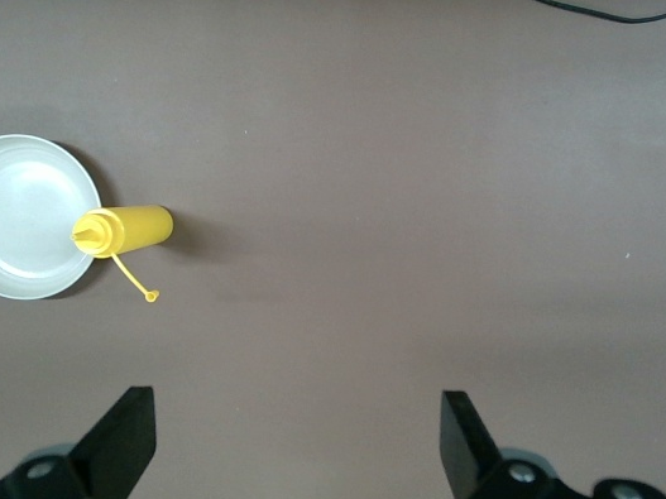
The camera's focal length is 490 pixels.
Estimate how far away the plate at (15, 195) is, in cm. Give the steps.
Actual span ≈ 20.0 cm
Opposite edges: (7, 297), (29, 135)
Apparent span = √((29 - 7)² + (297 - 135)²) = 163 px
Distance = focal length · actual span / apparent span = 490 · 20.0 / 163 = 60.1 cm
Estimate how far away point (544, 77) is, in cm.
57.1
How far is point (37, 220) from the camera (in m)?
0.60
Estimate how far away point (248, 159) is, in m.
0.59
